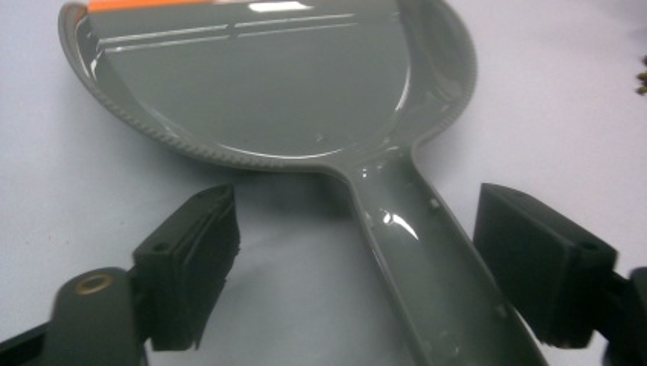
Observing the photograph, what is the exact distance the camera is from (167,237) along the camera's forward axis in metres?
0.066

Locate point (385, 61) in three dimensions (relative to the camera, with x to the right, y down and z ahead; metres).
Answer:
(0.034, -0.068, 0.184)

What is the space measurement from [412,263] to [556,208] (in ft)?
0.335

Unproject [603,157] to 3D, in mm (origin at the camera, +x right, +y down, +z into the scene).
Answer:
(148, -13, 173)

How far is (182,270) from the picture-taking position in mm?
62

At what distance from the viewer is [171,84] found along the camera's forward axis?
0.509 feet

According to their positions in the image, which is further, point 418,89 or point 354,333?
point 418,89

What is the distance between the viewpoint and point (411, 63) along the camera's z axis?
0.185 meters

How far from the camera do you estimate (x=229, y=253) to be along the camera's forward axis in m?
0.087

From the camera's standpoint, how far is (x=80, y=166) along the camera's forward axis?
5.09 inches

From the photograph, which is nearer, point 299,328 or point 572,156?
point 299,328

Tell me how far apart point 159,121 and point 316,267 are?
0.301 feet

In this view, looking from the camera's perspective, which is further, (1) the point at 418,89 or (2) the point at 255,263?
(1) the point at 418,89

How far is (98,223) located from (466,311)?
0.410ft

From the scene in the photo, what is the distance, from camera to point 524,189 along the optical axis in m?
0.155

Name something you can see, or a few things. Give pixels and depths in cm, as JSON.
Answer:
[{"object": "grey dustpan", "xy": [260, 84], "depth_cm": 16.4}]

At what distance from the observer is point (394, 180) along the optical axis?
99 millimetres

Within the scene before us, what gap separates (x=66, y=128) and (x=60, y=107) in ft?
0.042
